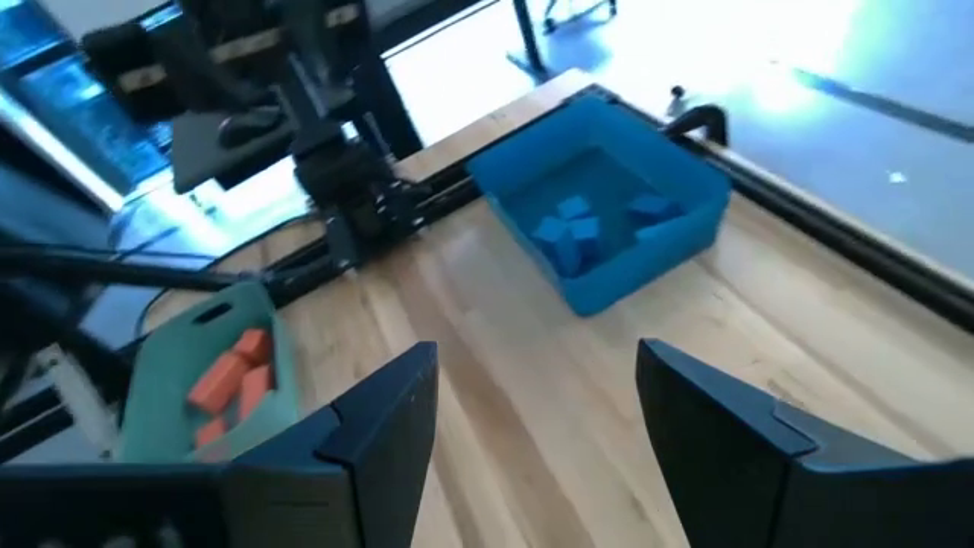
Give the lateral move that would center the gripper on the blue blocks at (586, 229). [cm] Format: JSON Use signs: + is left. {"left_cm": -8.2}
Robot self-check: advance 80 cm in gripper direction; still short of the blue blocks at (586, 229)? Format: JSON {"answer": false}
